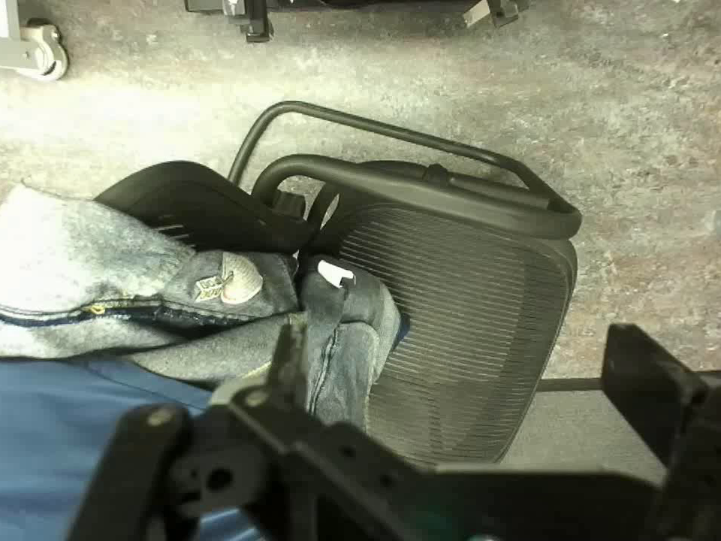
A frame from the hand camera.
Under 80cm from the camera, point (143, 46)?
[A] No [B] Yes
[A] No
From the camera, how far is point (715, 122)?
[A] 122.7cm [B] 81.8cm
[A] 122.7cm
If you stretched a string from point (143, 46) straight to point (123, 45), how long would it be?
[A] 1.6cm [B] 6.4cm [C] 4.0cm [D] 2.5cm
[C] 4.0cm
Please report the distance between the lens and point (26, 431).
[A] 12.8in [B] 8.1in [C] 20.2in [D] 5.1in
[A] 12.8in
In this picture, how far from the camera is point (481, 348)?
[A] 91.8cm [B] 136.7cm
[A] 91.8cm
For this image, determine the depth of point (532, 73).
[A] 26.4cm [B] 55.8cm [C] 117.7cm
[C] 117.7cm
